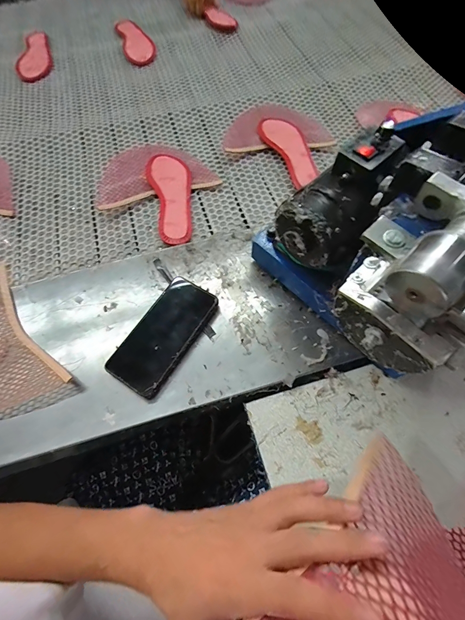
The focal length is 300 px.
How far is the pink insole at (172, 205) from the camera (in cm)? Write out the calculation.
Edges: (163, 153), (183, 243)
Physical size across the view ≈ 17.4 cm
Size in pixels = √((183 − 163)² + (243 − 153)²) = 92 px
Distance from the camera = focal length × physical size ÷ size in pixels = 300 × 17.4 ÷ 92 = 56.7 cm
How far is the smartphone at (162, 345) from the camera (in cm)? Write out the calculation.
Edges: (200, 287), (128, 387)
Physical size across the view ≈ 17.1 cm
Size in pixels = √((200 − 128)² + (387 − 287)²) = 123 px
Distance from the camera = focal length × physical size ÷ size in pixels = 300 × 17.1 ÷ 123 = 41.7 cm
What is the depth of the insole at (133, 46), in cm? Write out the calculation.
Edges: (128, 20), (145, 66)
Physical size across the view ≈ 13.3 cm
Size in pixels = √((145 − 128)² + (66 − 20)²) = 49 px
Distance from the camera = focal length × physical size ÷ size in pixels = 300 × 13.3 ÷ 49 = 81.4 cm
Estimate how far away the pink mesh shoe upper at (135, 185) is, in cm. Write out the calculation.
Edges: (96, 202), (218, 176)
Physical size across the view ≈ 25.2 cm
Size in pixels = √((218 − 96)² + (202 − 176)²) = 125 px
Distance from the camera = focal length × physical size ÷ size in pixels = 300 × 25.2 ÷ 125 = 60.5 cm
